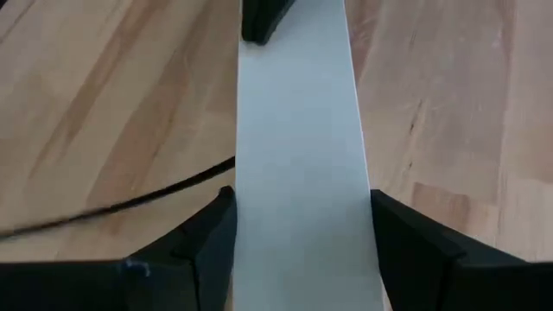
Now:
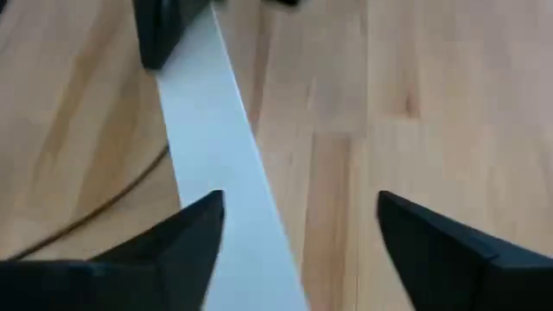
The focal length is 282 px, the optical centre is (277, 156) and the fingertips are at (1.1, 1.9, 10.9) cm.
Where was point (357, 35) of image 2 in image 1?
[496, 50]
